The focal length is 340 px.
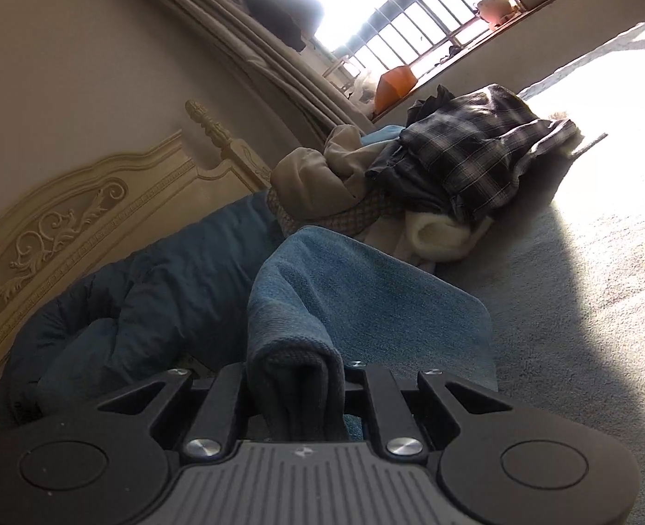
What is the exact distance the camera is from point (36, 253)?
2.969 feet

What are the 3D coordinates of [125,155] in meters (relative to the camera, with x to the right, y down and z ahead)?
(-0.785, -0.434, 1.169)

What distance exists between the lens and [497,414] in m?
0.064

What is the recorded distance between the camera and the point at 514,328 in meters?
0.293

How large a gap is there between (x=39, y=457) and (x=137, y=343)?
0.620 metres

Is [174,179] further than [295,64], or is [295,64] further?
[295,64]

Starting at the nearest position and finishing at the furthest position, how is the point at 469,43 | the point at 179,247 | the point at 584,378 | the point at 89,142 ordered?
the point at 584,378
the point at 179,247
the point at 89,142
the point at 469,43

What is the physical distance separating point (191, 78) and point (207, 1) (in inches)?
21.73

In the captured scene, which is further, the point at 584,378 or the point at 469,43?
the point at 469,43

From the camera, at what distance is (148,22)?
1.447 metres

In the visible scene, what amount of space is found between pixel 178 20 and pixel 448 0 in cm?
172.7

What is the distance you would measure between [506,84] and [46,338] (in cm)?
200.9

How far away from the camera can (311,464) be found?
5.4cm

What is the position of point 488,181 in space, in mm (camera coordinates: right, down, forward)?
(237, -115, 440)

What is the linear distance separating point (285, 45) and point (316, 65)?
18.47 inches

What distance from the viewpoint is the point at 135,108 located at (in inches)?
50.89

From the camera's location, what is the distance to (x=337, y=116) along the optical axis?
5.480 feet

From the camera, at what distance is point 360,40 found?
83.79 inches

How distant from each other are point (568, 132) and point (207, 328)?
2.383 feet

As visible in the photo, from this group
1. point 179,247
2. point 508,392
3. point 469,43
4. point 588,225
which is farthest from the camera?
point 469,43

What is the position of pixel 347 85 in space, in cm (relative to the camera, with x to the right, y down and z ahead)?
(18.5, -124.9, 220.5)

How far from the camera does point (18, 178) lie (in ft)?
2.916

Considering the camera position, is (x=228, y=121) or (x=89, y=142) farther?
(x=228, y=121)
